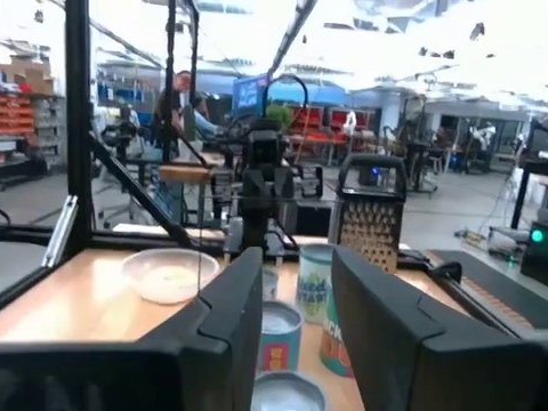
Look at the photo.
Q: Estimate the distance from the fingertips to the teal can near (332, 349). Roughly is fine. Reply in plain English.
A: Straight-line range from the fingertips to the teal can near (332, 349): 301 mm.
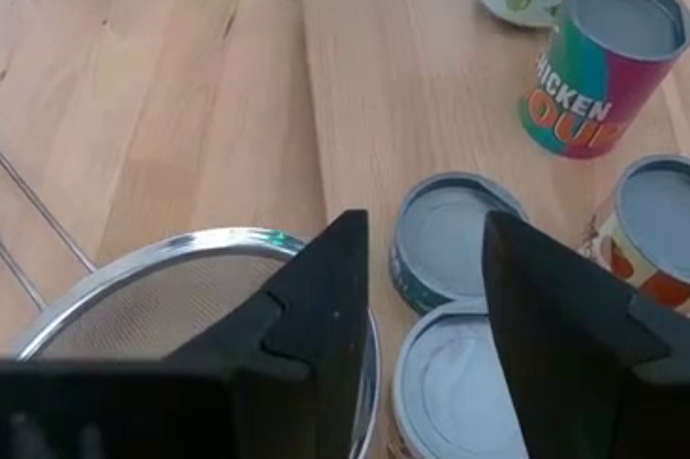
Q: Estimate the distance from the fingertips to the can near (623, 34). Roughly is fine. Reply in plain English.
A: Straight-line range from the fingertips to the can near (623, 34): 243 mm.
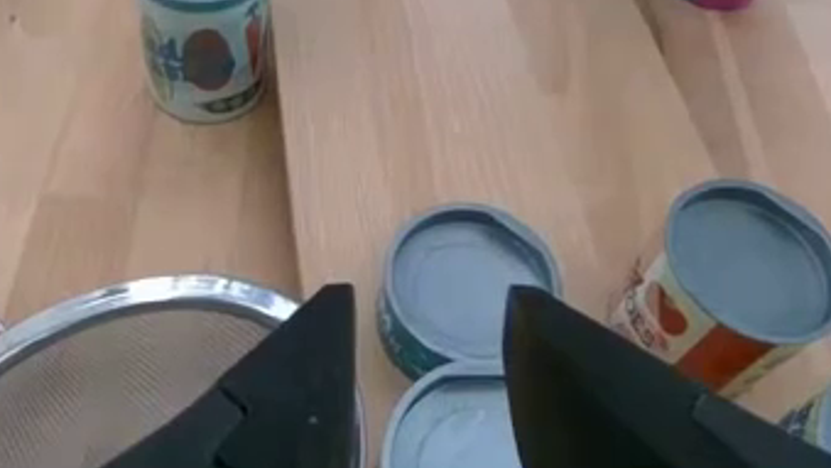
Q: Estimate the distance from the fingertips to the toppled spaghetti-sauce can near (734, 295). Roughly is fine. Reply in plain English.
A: Straight-line range from the fingertips to the toppled spaghetti-sauce can near (734, 295): 209 mm.
